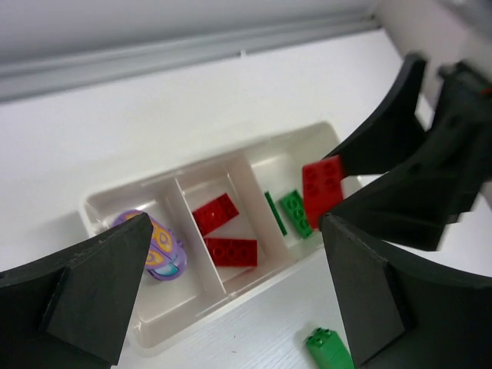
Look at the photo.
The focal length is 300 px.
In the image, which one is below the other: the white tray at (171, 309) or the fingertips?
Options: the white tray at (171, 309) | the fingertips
the white tray at (171, 309)
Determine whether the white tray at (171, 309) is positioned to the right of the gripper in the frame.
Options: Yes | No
No
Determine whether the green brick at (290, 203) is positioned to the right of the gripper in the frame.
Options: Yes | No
Yes
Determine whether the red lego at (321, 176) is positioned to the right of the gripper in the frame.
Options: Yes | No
Yes
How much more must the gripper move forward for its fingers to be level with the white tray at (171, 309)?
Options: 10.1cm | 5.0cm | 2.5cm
2.5cm
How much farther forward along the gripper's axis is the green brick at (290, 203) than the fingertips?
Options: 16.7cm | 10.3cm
16.7cm
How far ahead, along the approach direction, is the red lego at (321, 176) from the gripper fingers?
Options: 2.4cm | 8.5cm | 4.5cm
8.5cm
